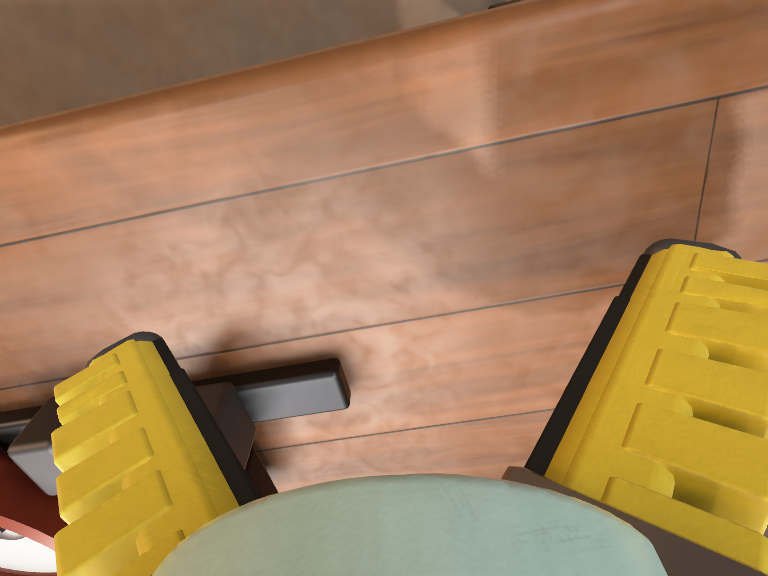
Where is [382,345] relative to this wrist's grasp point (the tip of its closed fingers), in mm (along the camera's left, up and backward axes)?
(5, -40, -307)

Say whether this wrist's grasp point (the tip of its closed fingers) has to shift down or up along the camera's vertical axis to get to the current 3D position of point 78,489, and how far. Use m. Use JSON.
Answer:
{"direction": "down", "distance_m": 0.020}

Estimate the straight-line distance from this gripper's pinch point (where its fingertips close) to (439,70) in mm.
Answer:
242

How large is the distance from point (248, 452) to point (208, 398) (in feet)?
0.213

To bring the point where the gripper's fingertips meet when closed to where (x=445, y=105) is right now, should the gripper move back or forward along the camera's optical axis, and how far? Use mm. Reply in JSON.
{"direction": "forward", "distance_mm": 195}

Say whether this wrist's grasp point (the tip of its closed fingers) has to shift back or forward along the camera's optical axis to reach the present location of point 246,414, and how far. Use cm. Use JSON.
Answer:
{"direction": "forward", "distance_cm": 31.3}

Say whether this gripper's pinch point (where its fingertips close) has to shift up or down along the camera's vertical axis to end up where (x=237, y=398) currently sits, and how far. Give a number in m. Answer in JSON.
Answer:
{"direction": "down", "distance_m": 0.088}

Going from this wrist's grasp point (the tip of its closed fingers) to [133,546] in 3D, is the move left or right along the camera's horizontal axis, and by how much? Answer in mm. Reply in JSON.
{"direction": "left", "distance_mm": 39}

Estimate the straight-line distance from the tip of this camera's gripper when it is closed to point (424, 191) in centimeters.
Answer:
24.4

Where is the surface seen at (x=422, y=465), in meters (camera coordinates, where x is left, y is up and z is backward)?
(-0.043, -0.198, -0.517)

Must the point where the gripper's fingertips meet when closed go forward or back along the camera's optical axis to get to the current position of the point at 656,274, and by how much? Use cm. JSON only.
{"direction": "back", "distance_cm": 2.7}

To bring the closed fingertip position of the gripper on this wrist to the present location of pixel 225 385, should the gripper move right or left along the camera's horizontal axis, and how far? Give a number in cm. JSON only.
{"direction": "left", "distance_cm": 14.5}

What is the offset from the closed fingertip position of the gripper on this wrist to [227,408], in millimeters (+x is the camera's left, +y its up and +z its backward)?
(138, -91, -280)

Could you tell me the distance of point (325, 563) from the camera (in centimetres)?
3.8

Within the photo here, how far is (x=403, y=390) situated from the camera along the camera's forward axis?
0.455 meters

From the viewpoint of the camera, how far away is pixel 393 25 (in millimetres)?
966

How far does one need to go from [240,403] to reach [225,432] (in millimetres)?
39

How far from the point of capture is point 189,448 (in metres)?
0.078

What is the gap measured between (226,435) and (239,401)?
4.0 centimetres

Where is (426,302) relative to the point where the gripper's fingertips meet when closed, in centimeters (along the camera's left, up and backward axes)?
(-3.3, 0.0, -28.1)
